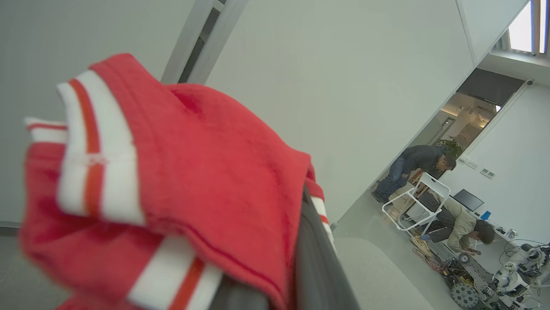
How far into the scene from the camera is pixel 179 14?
0.414 metres

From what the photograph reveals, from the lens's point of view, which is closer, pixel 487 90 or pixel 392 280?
pixel 392 280

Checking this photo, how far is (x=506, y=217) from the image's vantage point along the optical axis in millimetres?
2490

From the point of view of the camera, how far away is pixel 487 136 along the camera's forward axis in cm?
281.2

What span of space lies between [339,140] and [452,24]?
570 millimetres

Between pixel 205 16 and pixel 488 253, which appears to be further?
pixel 488 253

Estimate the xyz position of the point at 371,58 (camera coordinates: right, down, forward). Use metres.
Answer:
(0.308, -0.306, 0.663)

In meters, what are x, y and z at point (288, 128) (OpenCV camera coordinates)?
(0.044, -0.086, 0.690)

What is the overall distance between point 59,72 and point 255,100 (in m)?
0.413

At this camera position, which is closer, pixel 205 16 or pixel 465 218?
pixel 205 16

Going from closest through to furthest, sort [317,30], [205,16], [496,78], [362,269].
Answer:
[205,16], [317,30], [362,269], [496,78]

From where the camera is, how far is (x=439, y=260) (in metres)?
2.493

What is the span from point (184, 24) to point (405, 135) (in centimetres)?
102.6

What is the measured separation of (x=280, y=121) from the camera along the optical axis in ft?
2.173

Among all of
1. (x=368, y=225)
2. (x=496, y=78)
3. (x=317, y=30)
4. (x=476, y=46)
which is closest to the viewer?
(x=317, y=30)

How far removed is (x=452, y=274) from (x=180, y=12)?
318.2cm

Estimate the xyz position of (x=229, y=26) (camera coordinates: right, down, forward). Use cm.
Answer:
(-10.0, -28.2, 45.9)

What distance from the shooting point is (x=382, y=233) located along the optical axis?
7.609ft

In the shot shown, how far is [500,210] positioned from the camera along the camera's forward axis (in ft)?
8.369

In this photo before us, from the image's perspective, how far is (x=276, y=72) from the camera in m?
0.565

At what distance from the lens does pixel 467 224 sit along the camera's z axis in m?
2.382

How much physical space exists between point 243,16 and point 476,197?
3.621 m

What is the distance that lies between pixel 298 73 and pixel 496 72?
4001mm
